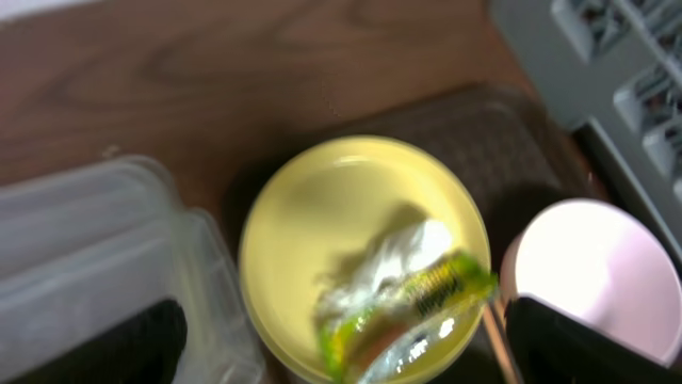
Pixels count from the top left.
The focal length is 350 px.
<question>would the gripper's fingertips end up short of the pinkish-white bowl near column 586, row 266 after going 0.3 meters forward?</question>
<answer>No.</answer>
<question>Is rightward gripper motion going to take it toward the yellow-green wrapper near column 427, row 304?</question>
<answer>Yes.</answer>
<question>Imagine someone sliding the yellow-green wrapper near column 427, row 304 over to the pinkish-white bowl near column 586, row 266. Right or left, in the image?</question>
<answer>Right.</answer>
